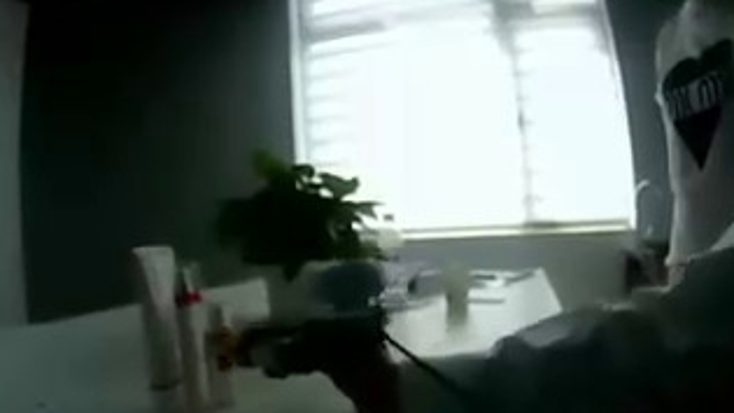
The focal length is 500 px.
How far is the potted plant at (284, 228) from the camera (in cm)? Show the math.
Real span ~ 30.3 cm
Edge pixels: (242, 260), (351, 179)
Span in pixels = sqrt((351 - 242)**2 + (260 - 179)**2) = 136 px
Distance from the camera = focal length * real span / span in pixels = 500 * 30.3 / 136 = 111.4 cm
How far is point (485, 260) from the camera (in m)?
2.24
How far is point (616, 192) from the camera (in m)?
1.98
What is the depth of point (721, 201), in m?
0.44
